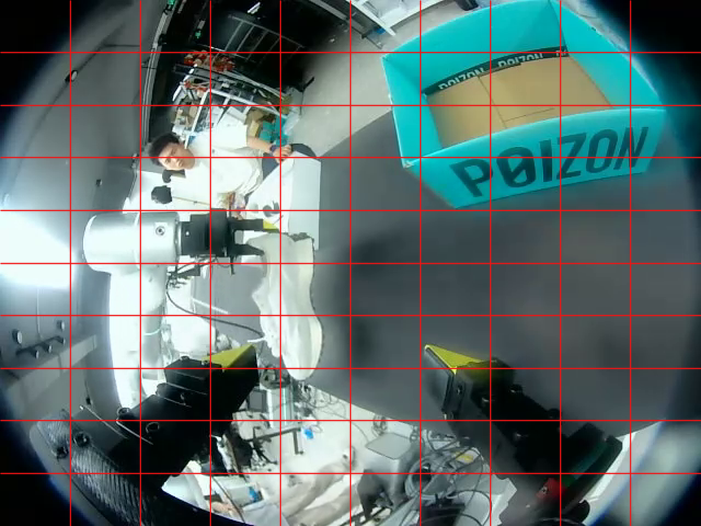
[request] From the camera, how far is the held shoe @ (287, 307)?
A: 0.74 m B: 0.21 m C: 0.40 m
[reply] C
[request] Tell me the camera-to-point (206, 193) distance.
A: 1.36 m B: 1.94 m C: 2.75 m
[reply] A
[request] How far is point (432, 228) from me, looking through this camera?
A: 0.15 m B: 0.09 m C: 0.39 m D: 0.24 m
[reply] C
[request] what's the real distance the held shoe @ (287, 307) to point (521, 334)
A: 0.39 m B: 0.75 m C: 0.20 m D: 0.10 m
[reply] A
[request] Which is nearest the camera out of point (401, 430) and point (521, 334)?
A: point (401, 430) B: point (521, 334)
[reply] B
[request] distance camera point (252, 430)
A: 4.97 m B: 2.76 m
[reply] B
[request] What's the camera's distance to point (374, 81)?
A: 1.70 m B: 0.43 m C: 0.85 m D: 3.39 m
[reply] A
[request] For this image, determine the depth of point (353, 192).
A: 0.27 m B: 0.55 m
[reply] B
